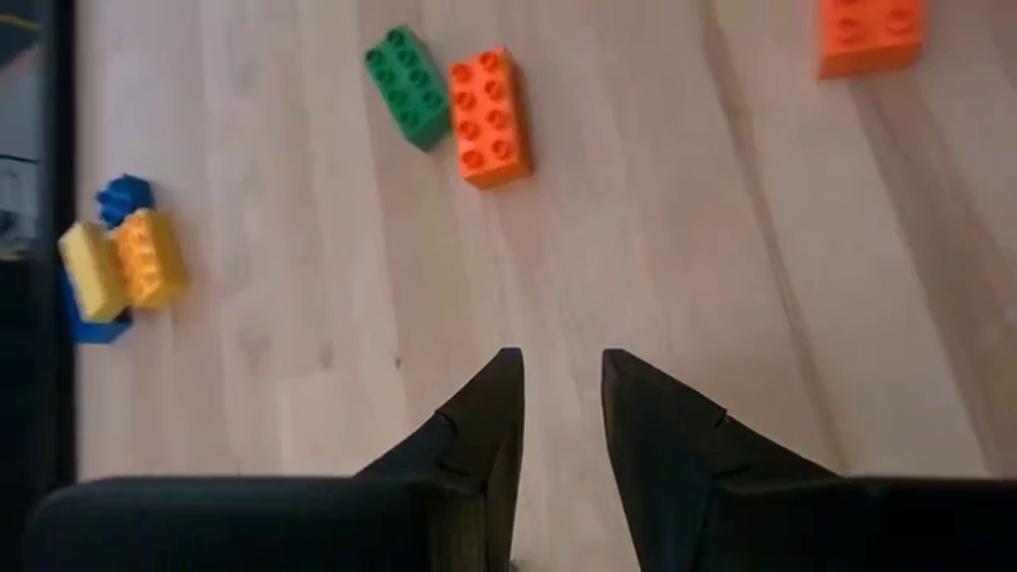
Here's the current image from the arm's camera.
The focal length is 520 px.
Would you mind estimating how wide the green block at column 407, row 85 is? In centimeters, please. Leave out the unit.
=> 3.4
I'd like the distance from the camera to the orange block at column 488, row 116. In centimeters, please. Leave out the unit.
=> 25.1
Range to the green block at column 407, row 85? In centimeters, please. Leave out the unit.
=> 27.7
